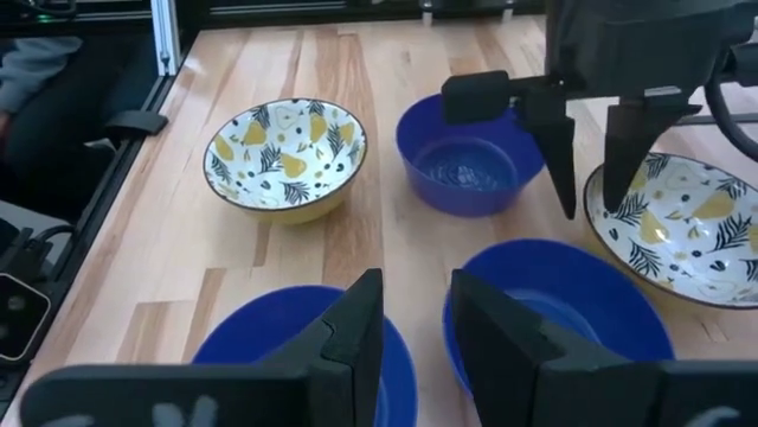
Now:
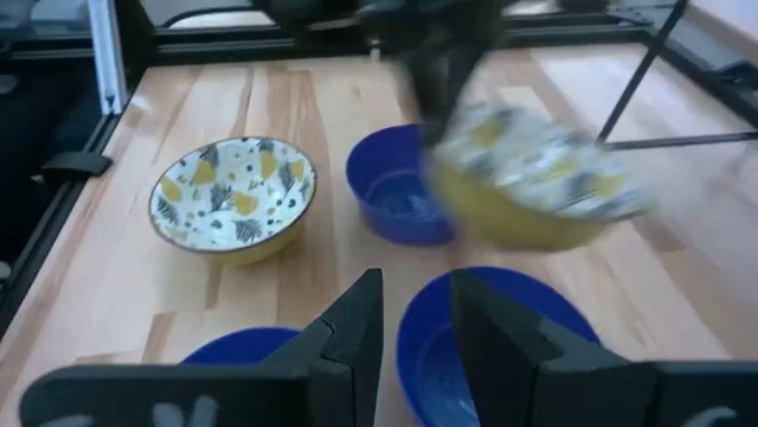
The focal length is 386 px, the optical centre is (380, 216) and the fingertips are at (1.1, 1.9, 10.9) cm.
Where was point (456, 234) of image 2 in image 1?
[506, 205]
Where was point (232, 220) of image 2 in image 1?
[281, 181]
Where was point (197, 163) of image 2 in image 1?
[248, 123]
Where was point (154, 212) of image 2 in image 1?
[208, 169]
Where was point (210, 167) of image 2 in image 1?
[260, 128]
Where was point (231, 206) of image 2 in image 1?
[280, 168]
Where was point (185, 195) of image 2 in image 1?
[236, 154]
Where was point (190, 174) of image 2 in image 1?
[241, 134]
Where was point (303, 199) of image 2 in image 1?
[352, 164]
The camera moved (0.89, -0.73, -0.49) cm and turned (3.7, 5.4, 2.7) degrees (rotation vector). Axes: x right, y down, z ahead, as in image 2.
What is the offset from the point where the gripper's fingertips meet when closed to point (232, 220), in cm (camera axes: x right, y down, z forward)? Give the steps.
In image 1: (281, 181)
Lens distortion: small
With the camera's turn undone = (281, 181) rotated by (-3.7, -5.4, -2.7) degrees = (241, 211)
Shift in x = 241 - 232 = 9 px, too small to triangulate
Estimated depth ≈ 32.0 cm
Right of the camera = (x - centre x) * depth / focal length = (232 - 380) * 32.0 / 386 = -12.3 cm
Down from the camera = (y - centre y) * depth / focal length = (220 - 216) * 32.0 / 386 = 0.3 cm
From the fingertips = (right, down, depth) - fingertips = (-12.3, 0.3, 32.0) - (1.1, 1.9, 10.9) = (-13.4, -1.6, 21.1) cm
Between the fingers? no
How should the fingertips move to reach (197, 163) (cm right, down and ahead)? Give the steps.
In image 1: (248, 123)
Lens distortion: small
With the camera's turn undone = (248, 123) rotated by (-3.7, -5.4, -2.7) degrees = (204, 153)
Shift in y = 153 - 163 = -10 px
Pixels from centre = 153 - 216 = -63 px
Depth = (focal length * move down - pixels from centre * move ahead) / shift = (386 * (-0.73) - (-63) * (-0.49)) / (-10) = (-281.78 - 30.87) / (-10) = -312.65 / (-10) = 31.3 cm
Right of the camera ≈ -15.0 cm
Down from the camera ≈ -4.3 cm
From the fingertips = (right, down, depth) - fingertips = (-15.0, -4.3, 31.3) - (1.1, 1.9, 10.9) = (-16.1, -6.2, 20.4) cm
Between the fingers? no
